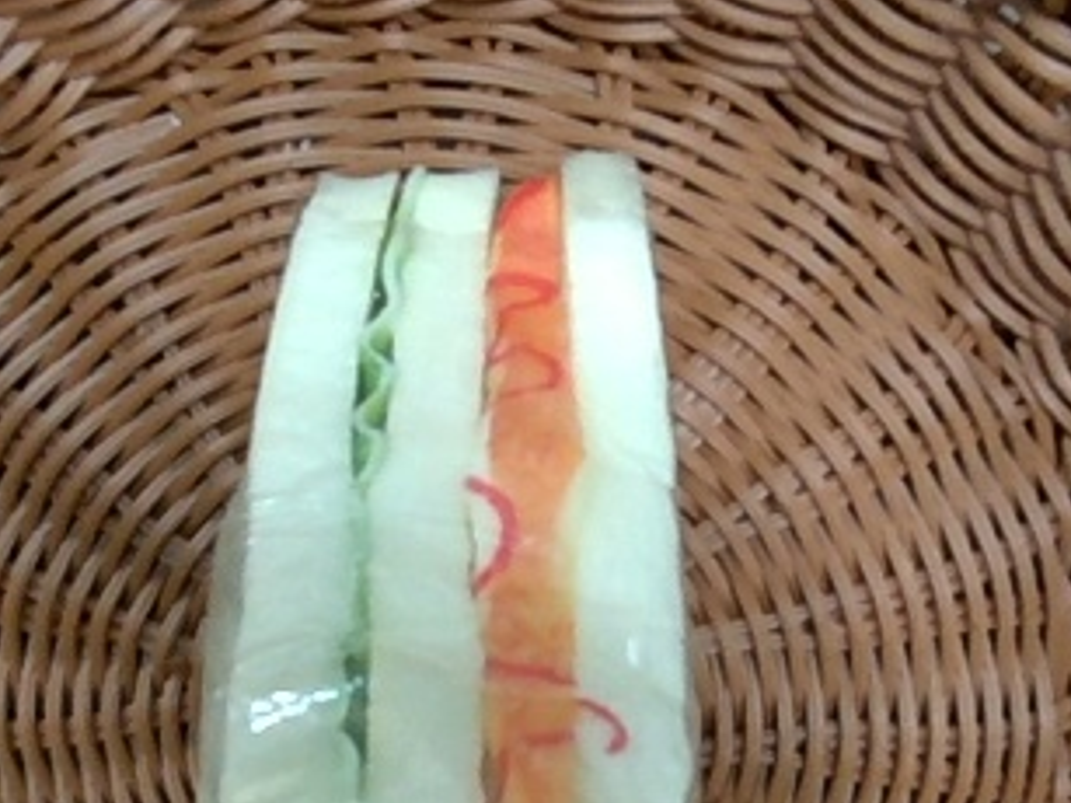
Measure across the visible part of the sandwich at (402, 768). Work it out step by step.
True size: about 5.0 cm
Edges: (203, 758), (694, 783)
Size in the image = sqrt((694 - 203)^2 + (783 - 758)^2) = 492 px
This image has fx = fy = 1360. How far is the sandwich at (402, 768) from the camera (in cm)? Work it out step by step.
Depth = focal length * true size / size in the image = 1360 * 5.0 / 492 = 13.8 cm
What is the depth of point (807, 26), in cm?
19.1
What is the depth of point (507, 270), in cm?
16.2
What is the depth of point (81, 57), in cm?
20.1
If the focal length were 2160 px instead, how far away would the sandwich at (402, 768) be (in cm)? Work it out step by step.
Depth = focal length * true size / size in the image = 2160 * 5.0 / 492 = 22.0 cm
